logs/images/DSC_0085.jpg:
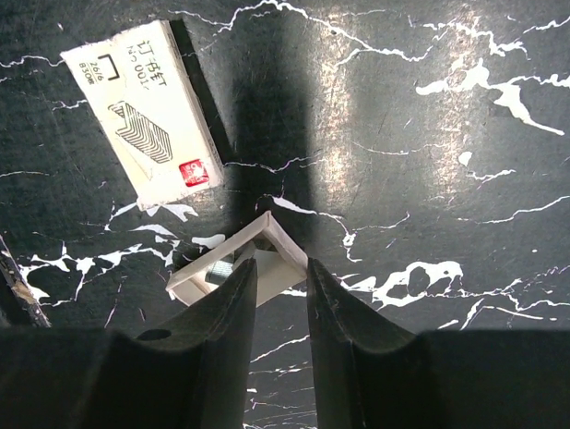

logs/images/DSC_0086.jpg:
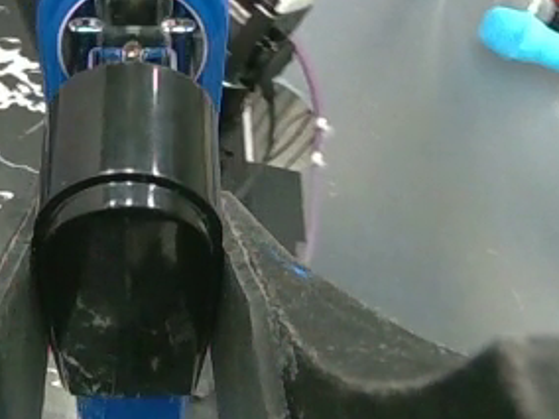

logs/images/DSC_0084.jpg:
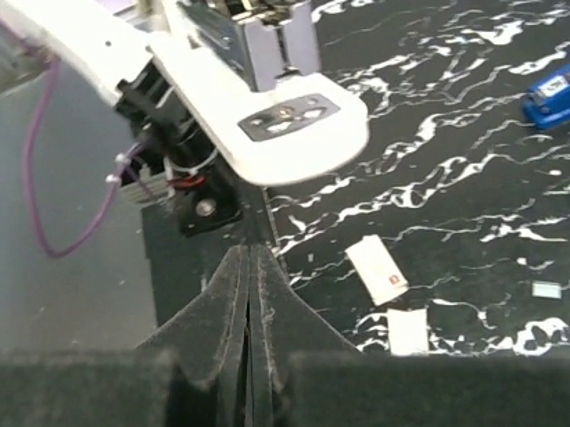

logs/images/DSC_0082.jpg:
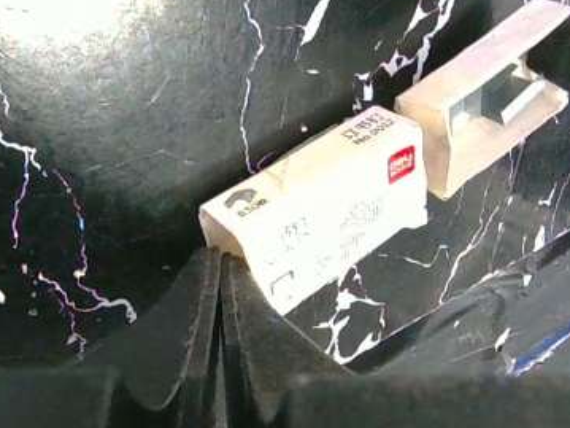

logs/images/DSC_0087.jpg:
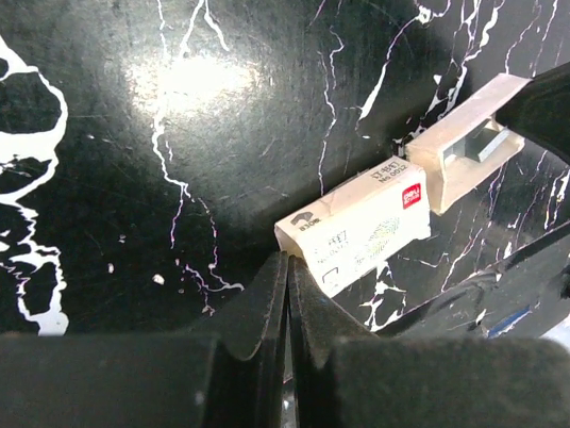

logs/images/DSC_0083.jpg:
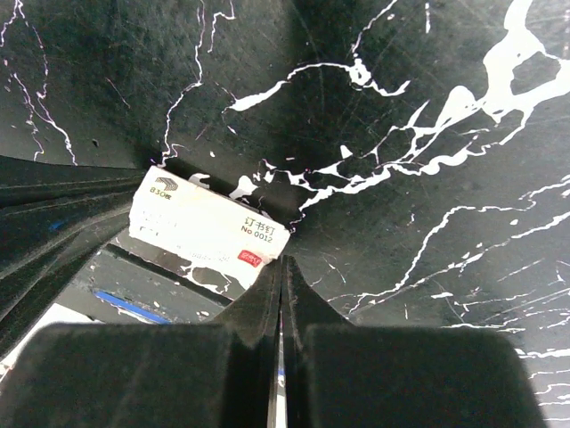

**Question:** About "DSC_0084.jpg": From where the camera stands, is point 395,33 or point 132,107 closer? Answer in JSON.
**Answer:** {"value": "point 132,107"}

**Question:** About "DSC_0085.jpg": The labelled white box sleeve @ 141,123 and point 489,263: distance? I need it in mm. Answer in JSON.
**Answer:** {"value_mm": 162}

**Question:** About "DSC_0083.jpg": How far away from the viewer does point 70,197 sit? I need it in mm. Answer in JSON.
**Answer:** {"value_mm": 100}

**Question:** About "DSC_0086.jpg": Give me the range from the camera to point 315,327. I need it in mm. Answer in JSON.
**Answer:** {"value_mm": 84}

